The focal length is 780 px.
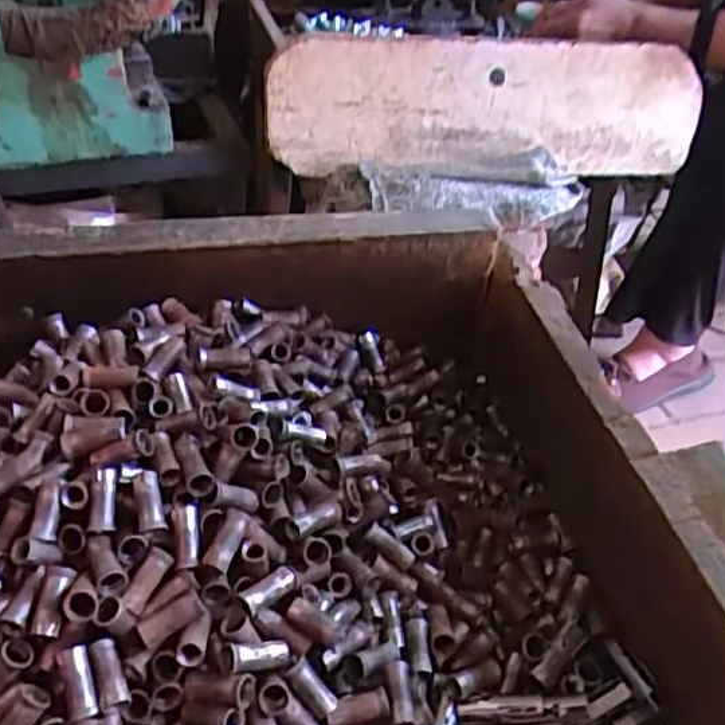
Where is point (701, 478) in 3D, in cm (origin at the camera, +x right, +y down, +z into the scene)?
(19.4, 6.6, 44.7)

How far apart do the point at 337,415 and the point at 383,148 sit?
0.534 m

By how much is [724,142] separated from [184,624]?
97.3 centimetres

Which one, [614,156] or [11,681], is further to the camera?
[614,156]

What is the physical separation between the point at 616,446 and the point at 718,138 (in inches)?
31.84

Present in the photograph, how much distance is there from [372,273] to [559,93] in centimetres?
53.3

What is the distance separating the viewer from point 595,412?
1.232 ft

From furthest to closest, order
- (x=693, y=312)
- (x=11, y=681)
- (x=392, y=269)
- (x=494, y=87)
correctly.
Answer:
1. (x=693, y=312)
2. (x=494, y=87)
3. (x=392, y=269)
4. (x=11, y=681)

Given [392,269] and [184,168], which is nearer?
[392,269]

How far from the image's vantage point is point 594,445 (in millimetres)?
381

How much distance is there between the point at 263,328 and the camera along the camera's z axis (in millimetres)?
419

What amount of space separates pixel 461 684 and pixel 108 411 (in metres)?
0.192

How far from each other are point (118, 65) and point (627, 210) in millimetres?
817

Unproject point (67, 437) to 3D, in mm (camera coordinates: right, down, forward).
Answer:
(-124, 31, 329)

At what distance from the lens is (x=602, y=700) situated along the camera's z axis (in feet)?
1.093

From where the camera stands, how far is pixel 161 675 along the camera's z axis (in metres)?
0.290

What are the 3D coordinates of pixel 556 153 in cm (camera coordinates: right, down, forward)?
(22.8, -24.6, 91.8)

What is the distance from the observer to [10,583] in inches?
11.84

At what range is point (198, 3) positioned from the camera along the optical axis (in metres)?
1.085

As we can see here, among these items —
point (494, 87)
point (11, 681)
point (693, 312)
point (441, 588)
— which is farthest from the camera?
point (693, 312)

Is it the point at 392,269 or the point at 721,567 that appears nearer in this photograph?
the point at 721,567

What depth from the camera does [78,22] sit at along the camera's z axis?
27.44 inches

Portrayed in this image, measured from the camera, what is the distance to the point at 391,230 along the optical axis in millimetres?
432
